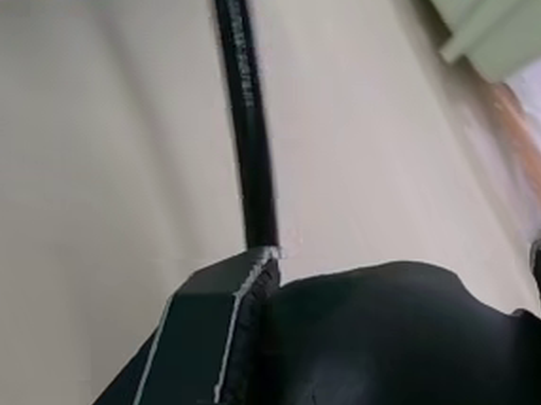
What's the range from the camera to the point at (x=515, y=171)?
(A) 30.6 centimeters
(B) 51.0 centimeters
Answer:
B
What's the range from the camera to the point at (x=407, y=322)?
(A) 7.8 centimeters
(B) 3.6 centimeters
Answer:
A
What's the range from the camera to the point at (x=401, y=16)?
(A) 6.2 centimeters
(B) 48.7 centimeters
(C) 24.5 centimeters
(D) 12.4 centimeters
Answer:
B
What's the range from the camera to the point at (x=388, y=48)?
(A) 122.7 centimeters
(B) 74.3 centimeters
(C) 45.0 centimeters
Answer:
C
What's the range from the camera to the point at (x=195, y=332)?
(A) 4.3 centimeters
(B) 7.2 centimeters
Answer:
B
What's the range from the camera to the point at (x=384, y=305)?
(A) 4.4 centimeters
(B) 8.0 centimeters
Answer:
B
